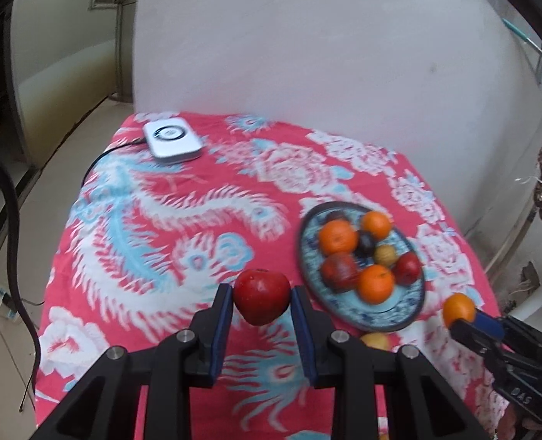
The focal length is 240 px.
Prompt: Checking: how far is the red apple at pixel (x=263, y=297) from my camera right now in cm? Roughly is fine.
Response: 11

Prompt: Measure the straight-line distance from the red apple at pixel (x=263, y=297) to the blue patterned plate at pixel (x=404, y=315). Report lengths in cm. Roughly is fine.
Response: 15

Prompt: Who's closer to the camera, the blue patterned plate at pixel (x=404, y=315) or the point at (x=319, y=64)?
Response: blue patterned plate at pixel (x=404, y=315)

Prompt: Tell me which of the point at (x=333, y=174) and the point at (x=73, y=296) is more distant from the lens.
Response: point at (x=333, y=174)

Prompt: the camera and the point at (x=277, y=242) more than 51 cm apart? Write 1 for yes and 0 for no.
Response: 0

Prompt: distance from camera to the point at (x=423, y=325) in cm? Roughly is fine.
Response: 18

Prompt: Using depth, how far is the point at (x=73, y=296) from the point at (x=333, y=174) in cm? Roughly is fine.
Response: 33

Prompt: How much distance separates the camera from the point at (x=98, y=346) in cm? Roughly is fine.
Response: 11

